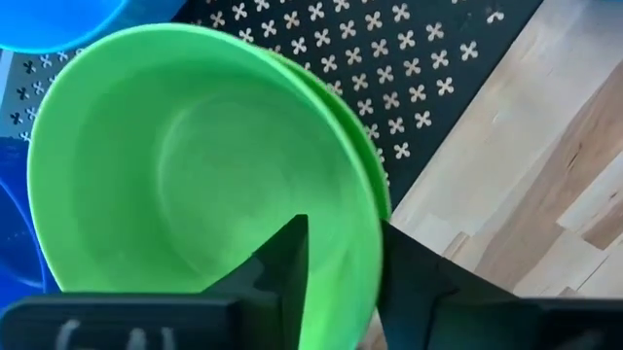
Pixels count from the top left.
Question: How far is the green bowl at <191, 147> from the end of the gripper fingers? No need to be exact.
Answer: roughly 8 cm

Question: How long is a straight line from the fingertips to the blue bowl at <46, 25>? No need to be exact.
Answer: roughly 16 cm

